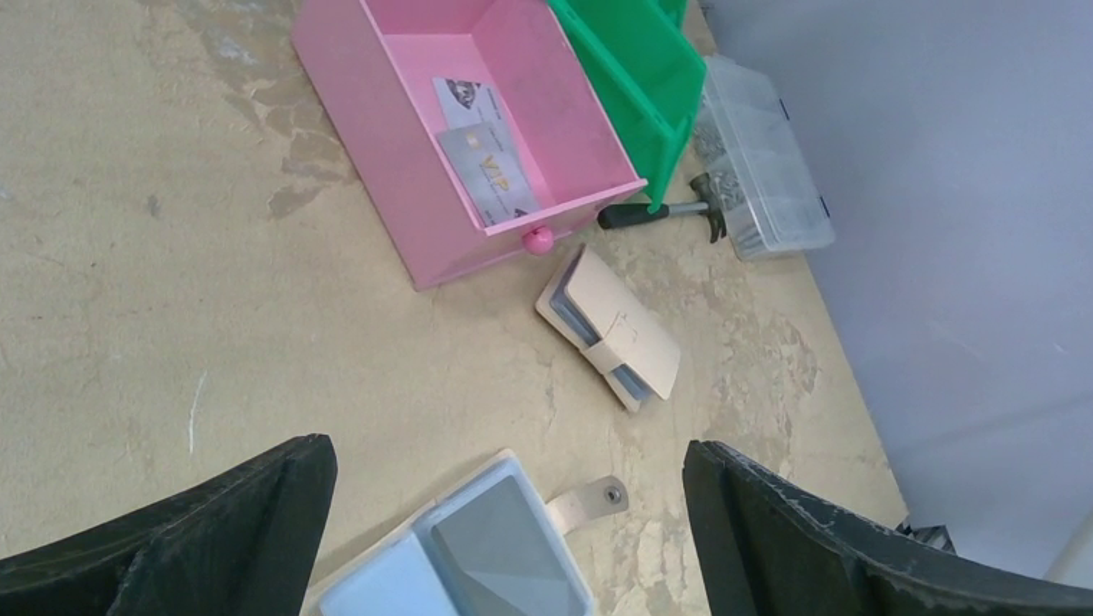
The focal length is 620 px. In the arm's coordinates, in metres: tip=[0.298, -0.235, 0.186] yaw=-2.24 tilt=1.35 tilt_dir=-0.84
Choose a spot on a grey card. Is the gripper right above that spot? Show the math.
Grey card: pixel (478, 144)
Where the gripper would land: (288, 543)
Gap right in the picture ≈ 0.074 m
Gap up in the picture ≈ 0.265 m
Picture right, in the arm's axes = (cos(yaw), sin(yaw)) = (cos(-2.24), sin(-2.24)) = (-0.620, -0.784)
Picture up, in the arm's axes = (-sin(yaw), cos(yaw)) = (0.784, -0.620)
Move = gap right * picture right + gap up * picture up = 0.074 * (-0.620, -0.784) + 0.265 * (0.784, -0.620) = (0.162, -0.222) m
Target = tip + move = (0.298, -0.235) + (0.162, -0.222) = (0.460, -0.457) m
Length of the move = sqrt(0.162^2 + (-0.222)^2) = 0.275 m
Lined up (within 0.02 m)? 0.275 >= 0.02, so no
